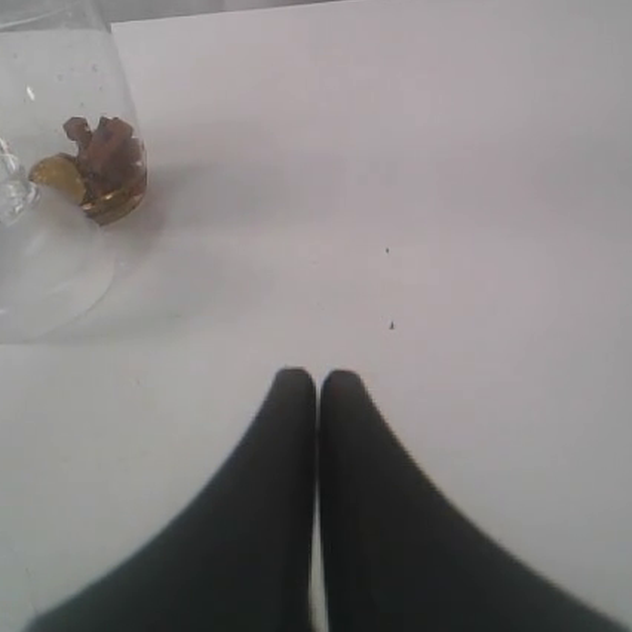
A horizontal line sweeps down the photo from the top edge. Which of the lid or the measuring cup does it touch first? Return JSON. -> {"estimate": "the measuring cup"}
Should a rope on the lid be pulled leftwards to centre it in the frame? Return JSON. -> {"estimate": "no"}
